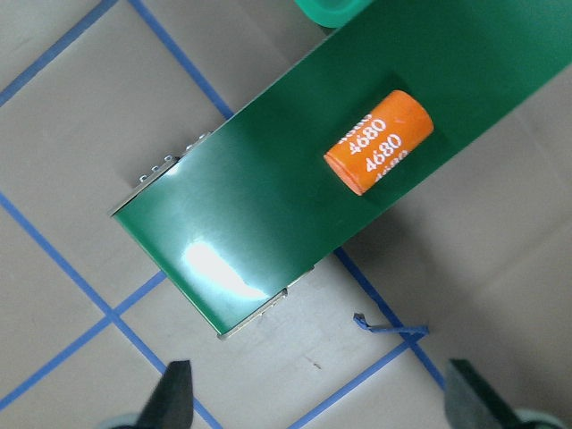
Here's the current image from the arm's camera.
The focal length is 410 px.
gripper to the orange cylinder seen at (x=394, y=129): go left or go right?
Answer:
right
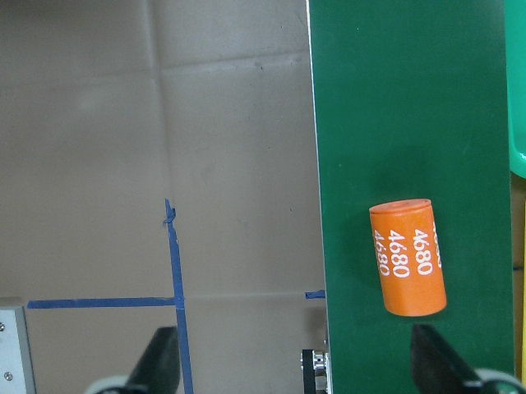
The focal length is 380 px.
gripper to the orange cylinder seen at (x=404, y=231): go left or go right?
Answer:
right
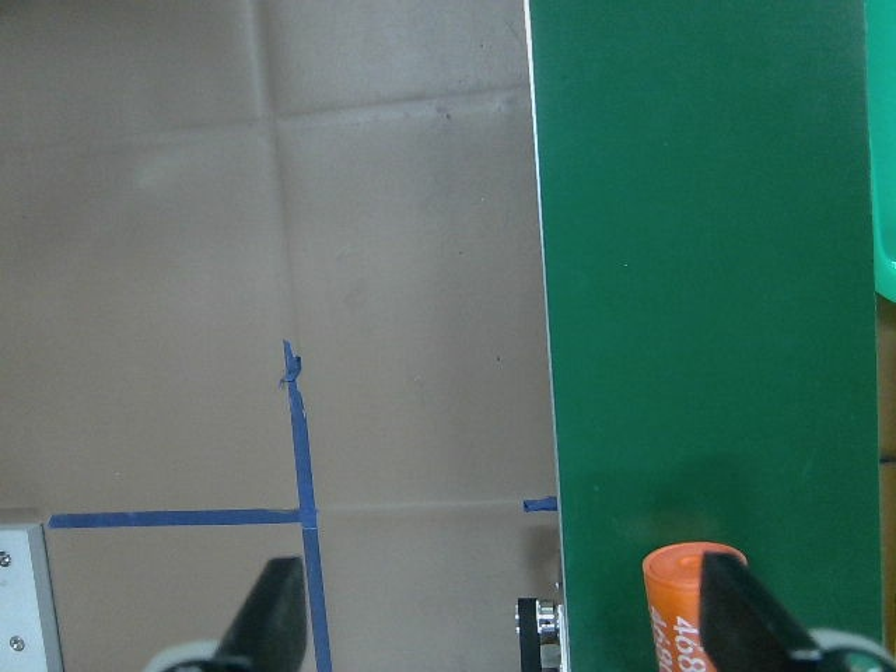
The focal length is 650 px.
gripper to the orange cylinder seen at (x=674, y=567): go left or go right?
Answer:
right
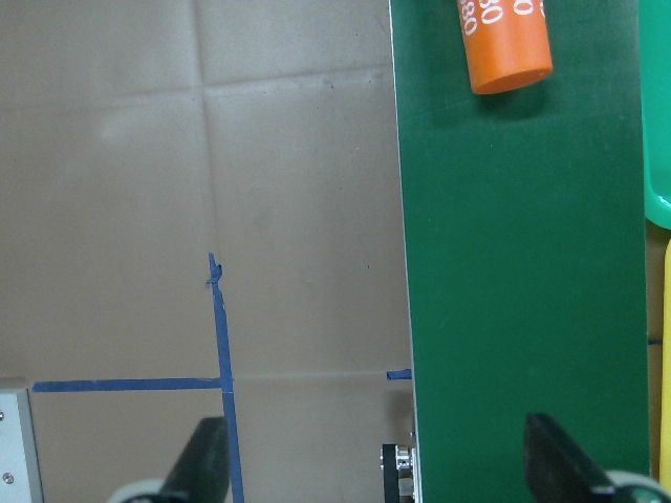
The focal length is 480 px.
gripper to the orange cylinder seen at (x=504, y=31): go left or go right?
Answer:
right
